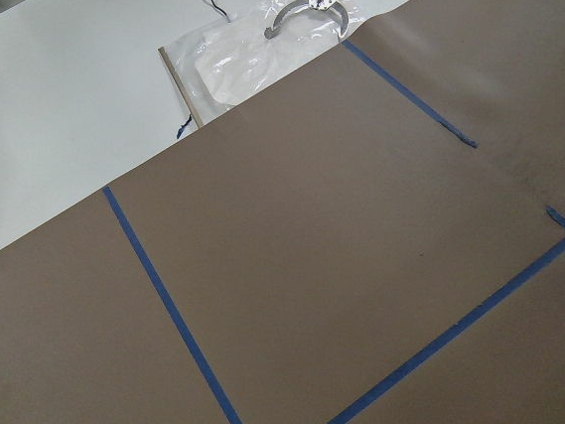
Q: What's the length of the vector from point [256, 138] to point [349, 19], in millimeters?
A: Looks like 382 millimeters.
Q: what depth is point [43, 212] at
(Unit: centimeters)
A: 74.1 centimeters from the camera.
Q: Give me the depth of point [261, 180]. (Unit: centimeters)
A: I'd say 58.5 centimeters.
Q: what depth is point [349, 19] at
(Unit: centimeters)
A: I'd say 85.0 centimeters.
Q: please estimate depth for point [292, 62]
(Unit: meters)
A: The camera is 0.813 meters from point [292, 62].
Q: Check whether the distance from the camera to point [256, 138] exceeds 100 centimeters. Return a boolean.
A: False
